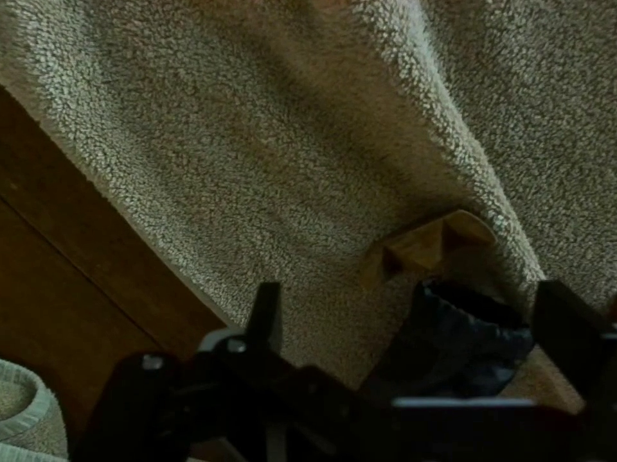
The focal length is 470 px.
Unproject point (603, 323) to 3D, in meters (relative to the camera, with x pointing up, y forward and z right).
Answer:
(-0.025, 0.124, 0.079)

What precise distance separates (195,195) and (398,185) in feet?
0.373

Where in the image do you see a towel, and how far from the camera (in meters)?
(29, 418), 0.314 meters

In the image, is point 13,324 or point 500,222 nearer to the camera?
point 500,222

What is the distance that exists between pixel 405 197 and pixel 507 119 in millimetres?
67

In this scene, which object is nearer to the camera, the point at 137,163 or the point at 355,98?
the point at 355,98

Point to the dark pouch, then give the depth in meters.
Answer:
[447,350], 0.241 meters

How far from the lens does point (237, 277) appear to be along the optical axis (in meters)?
0.285

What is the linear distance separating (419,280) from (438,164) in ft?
0.248

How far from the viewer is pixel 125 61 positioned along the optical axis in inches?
9.48

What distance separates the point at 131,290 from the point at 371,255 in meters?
0.150

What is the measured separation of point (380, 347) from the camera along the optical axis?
0.980 ft

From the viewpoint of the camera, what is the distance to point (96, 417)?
3.61 inches

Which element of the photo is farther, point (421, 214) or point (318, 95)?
point (421, 214)

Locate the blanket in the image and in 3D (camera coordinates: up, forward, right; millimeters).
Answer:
[306,167], at (35, 256, -1)

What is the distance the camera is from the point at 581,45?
230 millimetres

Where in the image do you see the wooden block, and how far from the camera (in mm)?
(422, 249), 251 mm

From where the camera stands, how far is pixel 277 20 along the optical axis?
0.227 meters

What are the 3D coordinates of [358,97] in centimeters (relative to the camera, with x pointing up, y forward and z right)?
(6.7, 23.8, 2.5)

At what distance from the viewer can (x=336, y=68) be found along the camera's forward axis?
230 mm

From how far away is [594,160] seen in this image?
0.818 feet
